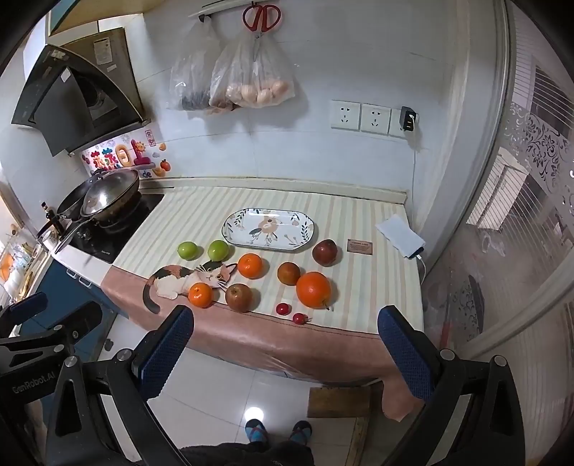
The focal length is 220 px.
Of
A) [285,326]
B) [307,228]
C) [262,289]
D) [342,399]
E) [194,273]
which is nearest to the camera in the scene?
[285,326]

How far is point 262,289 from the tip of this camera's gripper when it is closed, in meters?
0.43

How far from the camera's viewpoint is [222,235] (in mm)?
688

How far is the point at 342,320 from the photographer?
47.3 centimetres

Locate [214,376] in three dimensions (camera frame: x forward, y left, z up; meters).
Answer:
(1.058, 0.404, -0.760)

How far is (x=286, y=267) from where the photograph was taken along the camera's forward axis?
0.52 metres

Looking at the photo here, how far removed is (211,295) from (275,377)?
815 mm

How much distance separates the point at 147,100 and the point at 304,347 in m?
0.99

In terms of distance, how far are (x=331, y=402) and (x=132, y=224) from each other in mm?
1148

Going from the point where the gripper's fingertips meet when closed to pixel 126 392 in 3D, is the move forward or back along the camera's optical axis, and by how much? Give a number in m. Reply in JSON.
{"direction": "back", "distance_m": 0.083}

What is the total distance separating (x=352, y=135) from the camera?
1.995ft

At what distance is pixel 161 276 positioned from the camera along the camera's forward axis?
1.941ft

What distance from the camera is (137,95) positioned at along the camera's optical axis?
22.79 inches

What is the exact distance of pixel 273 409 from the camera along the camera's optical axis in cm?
92.9

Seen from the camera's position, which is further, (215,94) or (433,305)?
(433,305)

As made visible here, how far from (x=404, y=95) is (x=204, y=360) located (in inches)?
60.26

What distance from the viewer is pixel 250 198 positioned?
0.81 meters

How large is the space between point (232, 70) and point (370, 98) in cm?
39.1

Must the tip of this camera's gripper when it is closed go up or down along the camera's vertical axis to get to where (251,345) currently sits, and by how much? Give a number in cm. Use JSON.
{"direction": "down", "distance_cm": 19.1}

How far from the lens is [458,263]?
0.53m

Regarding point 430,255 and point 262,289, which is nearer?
point 262,289

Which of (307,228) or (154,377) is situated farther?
(307,228)

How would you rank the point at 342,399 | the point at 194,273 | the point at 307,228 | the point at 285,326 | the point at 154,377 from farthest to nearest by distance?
the point at 342,399
the point at 307,228
the point at 194,273
the point at 285,326
the point at 154,377

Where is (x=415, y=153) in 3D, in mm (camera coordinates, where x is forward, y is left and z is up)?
(584, -421, 289)

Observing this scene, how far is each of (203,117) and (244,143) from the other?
0.18m

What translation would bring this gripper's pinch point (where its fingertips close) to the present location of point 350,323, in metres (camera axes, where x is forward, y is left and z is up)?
(0.337, -0.147, -0.146)

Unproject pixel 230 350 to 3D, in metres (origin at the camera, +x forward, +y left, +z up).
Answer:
(0.508, 0.139, -0.274)
